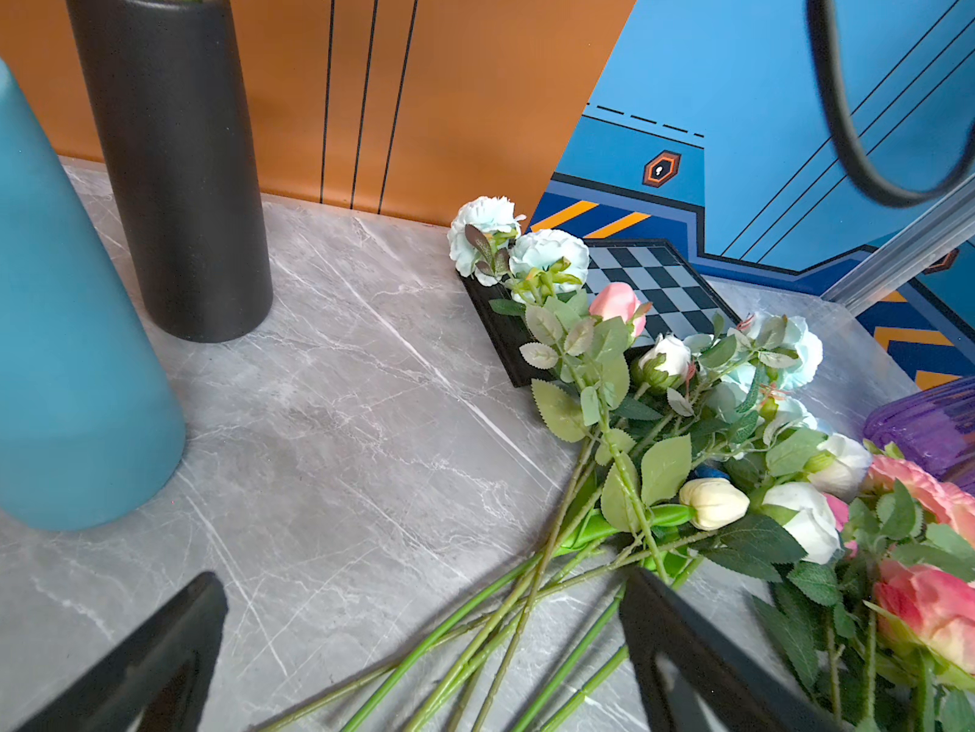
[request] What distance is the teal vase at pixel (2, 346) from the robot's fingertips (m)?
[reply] 0.164
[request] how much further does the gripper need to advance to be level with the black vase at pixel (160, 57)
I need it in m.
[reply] 0.171
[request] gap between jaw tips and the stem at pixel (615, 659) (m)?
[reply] 0.245
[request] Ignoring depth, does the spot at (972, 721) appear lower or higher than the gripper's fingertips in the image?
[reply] lower
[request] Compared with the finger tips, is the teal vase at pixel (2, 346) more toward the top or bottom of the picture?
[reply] top
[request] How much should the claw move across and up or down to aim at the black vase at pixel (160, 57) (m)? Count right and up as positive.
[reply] -0.126, +0.120
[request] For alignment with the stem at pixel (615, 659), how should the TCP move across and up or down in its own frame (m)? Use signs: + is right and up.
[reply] +0.122, -0.192
